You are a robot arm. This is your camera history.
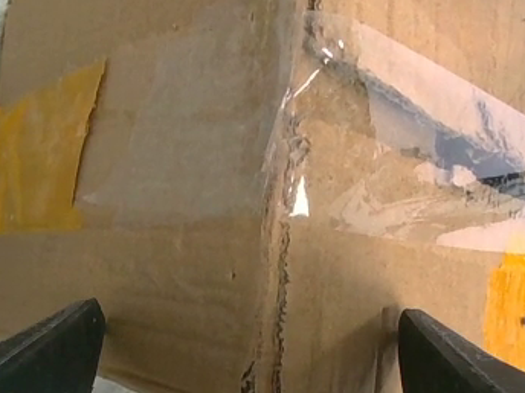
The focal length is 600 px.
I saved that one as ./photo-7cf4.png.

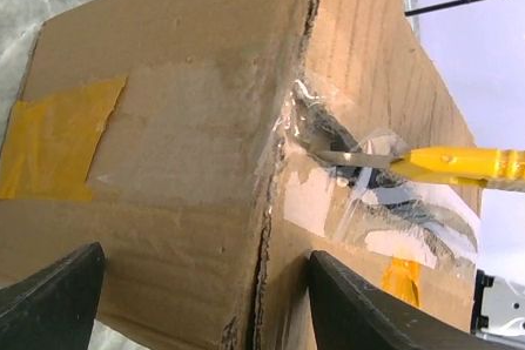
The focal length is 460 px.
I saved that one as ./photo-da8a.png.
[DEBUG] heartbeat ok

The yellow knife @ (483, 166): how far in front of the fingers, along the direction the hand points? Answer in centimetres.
0.5

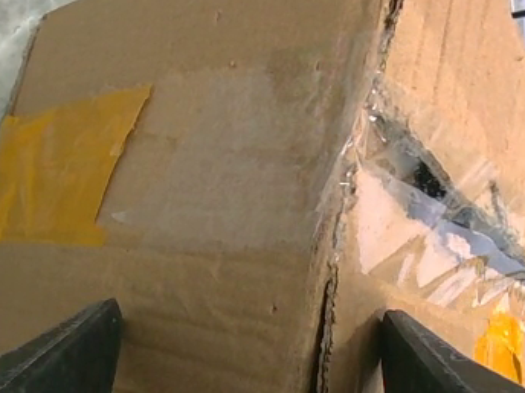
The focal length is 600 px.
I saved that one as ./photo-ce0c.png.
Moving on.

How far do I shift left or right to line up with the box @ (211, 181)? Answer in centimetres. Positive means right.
-0.9

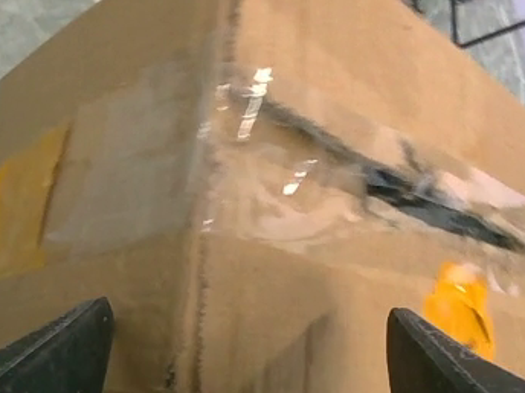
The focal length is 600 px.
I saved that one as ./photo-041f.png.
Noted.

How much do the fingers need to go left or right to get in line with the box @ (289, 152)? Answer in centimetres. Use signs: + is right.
1.0

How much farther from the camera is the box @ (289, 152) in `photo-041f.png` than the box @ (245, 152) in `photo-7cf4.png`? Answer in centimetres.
3.6

